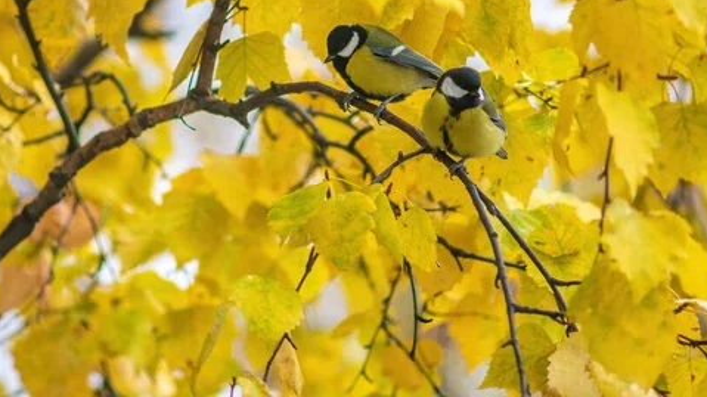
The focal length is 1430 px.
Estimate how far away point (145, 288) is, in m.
1.46
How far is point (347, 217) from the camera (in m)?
0.96
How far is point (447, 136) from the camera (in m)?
1.11
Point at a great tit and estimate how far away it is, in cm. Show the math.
Location: (378, 64)
Edge pixels: (326, 42), (433, 86)
Apparent span = √((433 - 326)² + (86 - 42)²) = 116 px
Real span ≈ 10.1 cm
Depth = focal length · real span / apparent span = 1430 · 10.1 / 116 = 124.5 cm
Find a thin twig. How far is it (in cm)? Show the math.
Location: (287, 334)
Edge pixels: (266, 381), (315, 250)
Apparent span = √((315 - 266)² + (381 - 250)²) = 140 px
Real span ≈ 9.8 cm
Depth = focal length · real span / apparent span = 1430 · 9.8 / 140 = 100.1 cm
